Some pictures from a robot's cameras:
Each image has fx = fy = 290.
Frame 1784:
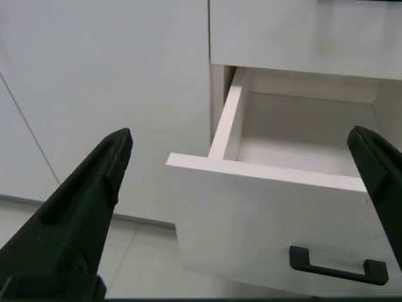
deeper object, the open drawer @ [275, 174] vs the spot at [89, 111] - the spot at [89, 111]
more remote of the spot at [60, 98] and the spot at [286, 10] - the spot at [60, 98]
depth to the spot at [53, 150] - 63 centimetres
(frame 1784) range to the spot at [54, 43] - 47 centimetres
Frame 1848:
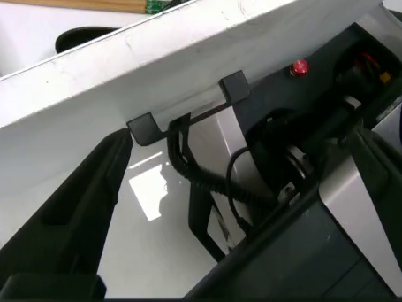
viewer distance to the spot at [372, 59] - 46 centimetres
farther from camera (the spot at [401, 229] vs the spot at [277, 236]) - the spot at [277, 236]
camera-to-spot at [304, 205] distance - 22 centimetres
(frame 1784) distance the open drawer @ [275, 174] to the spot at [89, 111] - 41 centimetres
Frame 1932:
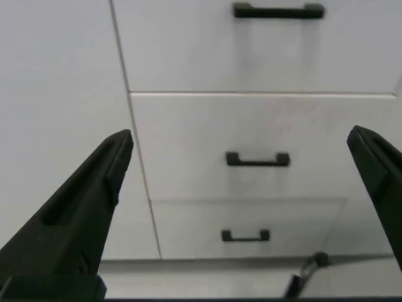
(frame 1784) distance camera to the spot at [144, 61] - 45 centimetres
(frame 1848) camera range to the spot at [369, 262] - 22 centimetres
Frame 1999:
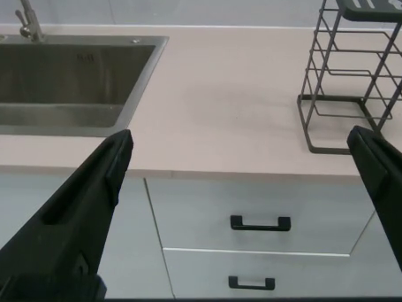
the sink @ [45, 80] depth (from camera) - 81 centimetres
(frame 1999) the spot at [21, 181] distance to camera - 46 centimetres
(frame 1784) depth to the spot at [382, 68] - 38 centimetres
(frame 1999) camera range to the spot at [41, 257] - 7 centimetres
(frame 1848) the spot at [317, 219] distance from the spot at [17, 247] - 20 centimetres
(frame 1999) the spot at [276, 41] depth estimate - 76 centimetres
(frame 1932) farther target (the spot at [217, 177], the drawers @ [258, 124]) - the spot at [217, 177]
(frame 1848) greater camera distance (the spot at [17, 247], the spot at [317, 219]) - the spot at [317, 219]
